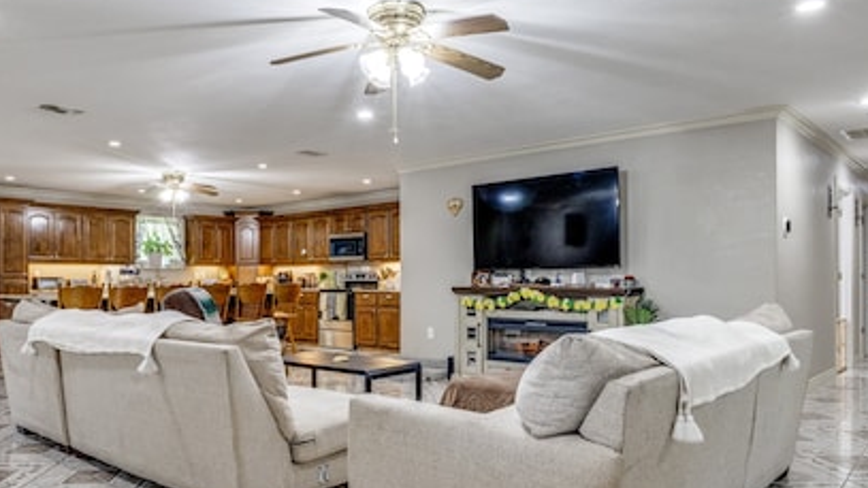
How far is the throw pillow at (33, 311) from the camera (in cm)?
426.6
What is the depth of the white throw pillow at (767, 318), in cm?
316.4
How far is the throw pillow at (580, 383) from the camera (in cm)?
178.8
